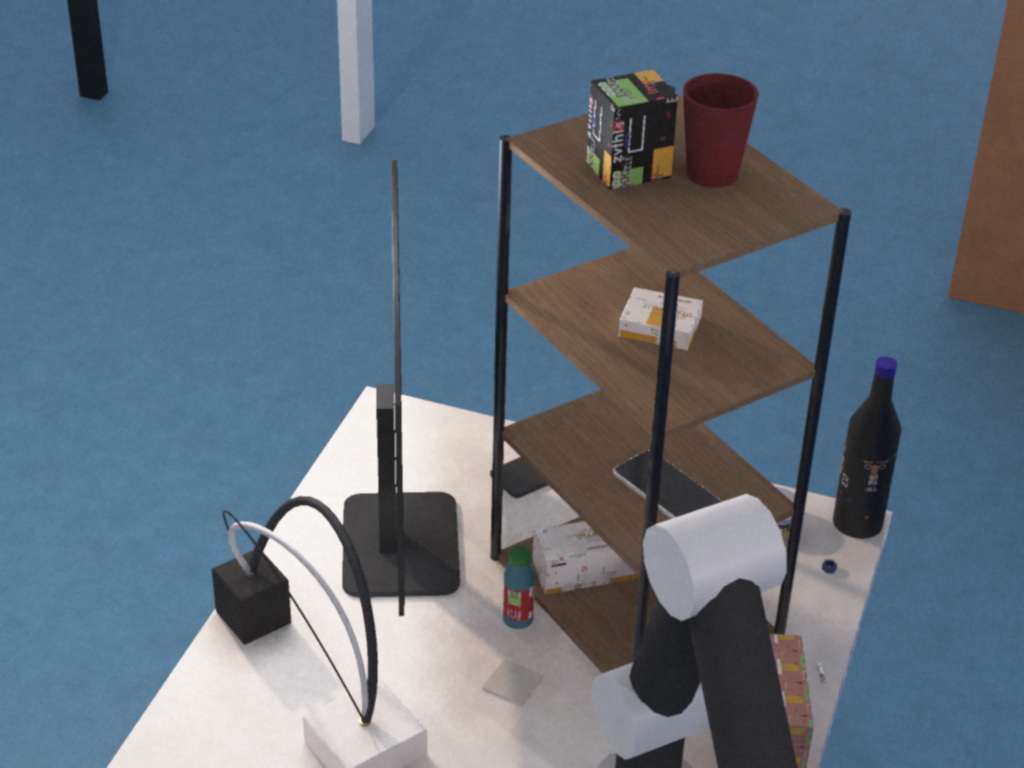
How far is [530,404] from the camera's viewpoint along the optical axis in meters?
4.557

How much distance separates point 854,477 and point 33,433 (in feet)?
7.641

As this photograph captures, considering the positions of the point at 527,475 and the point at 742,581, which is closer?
the point at 742,581

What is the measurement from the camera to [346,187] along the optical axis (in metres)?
5.320

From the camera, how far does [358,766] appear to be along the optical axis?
2386mm

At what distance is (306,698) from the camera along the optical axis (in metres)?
2.538

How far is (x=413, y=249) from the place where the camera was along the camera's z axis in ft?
16.663

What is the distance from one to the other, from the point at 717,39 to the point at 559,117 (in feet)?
2.430

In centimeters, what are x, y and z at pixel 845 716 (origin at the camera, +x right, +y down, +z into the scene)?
(66.9, 66.7, 378.0)

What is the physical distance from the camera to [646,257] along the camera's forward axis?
2145 millimetres

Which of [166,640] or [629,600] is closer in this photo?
[629,600]

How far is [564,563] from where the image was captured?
266.3 cm

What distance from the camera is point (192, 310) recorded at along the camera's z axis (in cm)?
483.2

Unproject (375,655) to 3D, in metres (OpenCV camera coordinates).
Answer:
(-0.176, 0.349, 2.425)

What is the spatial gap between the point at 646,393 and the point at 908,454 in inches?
89.28

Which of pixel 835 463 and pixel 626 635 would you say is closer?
pixel 626 635

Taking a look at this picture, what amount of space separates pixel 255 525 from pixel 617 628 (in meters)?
0.550
